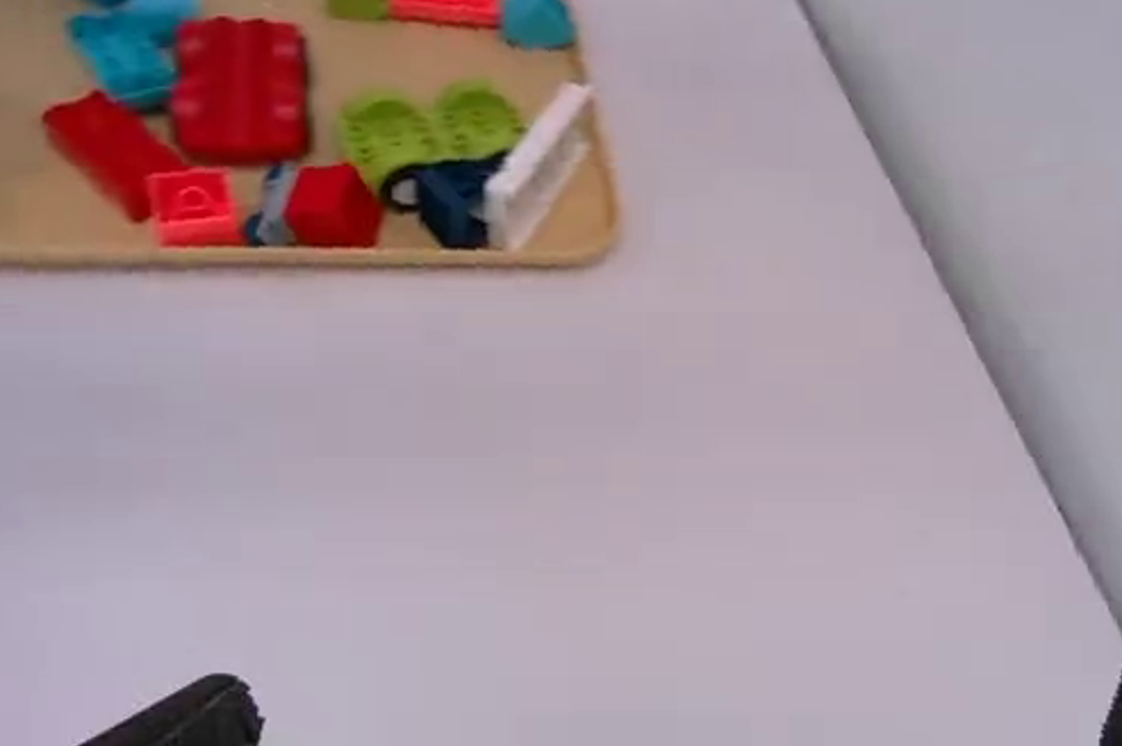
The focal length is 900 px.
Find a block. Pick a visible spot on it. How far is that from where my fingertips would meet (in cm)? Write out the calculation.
Where the fingertips would meet: at (687, 722), depth: about 9.5 cm
Block: at (99, 135), depth: about 40.1 cm
Forward = object depth - fingertip depth = 40.1 - 9.5 = 30.6 cm
Right of the fingertips: about -26.5 cm
Down from the fingertips: about -15.3 cm
Total distance = sqrt(forward^2 + right^2 + down^2) = sqrt(30.6^2 + (-26.5)^2 + (-15.3)^2) = 43.3 cm
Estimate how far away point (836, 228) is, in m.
0.517
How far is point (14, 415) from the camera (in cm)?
34.3
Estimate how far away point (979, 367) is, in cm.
48.1
